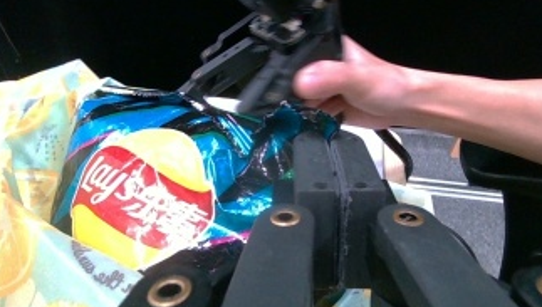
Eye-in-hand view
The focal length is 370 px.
Point (192, 62) sits 4.7 feet from the camera.
The depth of point (217, 29) is 4.4 feet.
The camera is separated from point (220, 54) by 0.9 feet.
The direct distance between point (205, 76) and point (10, 9) works out to 4.5 feet.
In terms of distance to the camera, between point (469, 222) and point (205, 76) the larger belongs to point (469, 222).
Looking through the camera, point (10, 9) is about 4.1 feet away.
Between point (114, 0) and point (192, 62), the distance is 1.1 feet.
